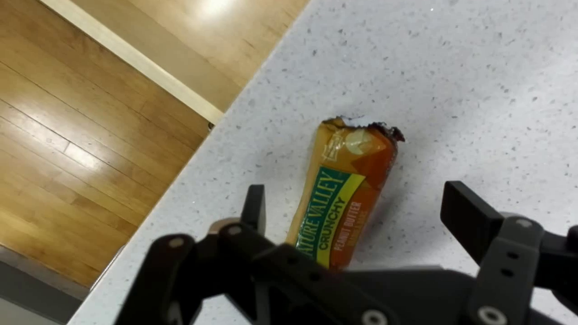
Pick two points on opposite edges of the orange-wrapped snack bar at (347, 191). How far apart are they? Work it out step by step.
True span: about 4.0 cm
Endpoints: (307, 173), (375, 203)
Apparent span = sqrt((375 - 307)^2 + (203 - 173)^2) = 74 px
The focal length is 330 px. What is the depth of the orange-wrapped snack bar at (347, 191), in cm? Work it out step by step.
Depth = focal length * true span / apparent span = 330 * 4.0 / 74 = 17.8 cm
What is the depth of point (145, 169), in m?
1.162
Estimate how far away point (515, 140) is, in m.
0.192
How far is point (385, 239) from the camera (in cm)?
22.1
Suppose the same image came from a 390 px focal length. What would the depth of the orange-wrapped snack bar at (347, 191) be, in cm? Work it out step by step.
Depth = focal length * true span / apparent span = 390 * 4.0 / 74 = 21.1 cm
